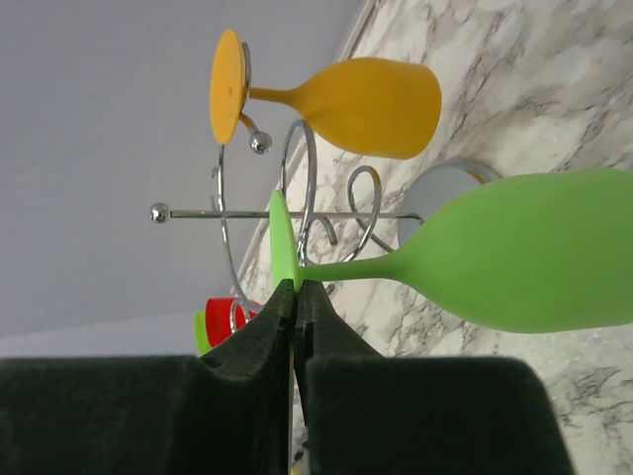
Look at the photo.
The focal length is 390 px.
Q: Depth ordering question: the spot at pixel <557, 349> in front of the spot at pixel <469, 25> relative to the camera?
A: yes
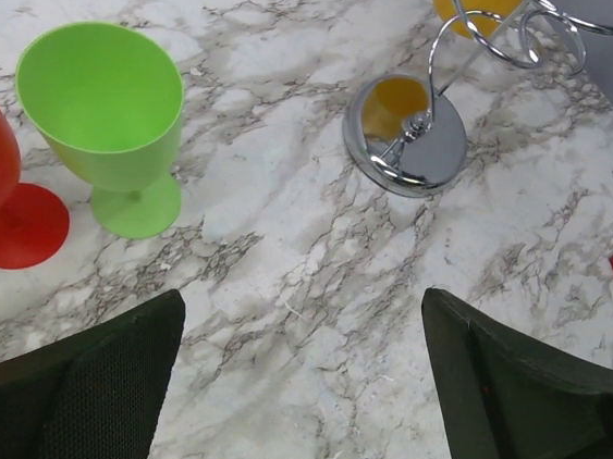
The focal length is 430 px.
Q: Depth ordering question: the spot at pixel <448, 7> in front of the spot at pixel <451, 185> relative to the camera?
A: yes
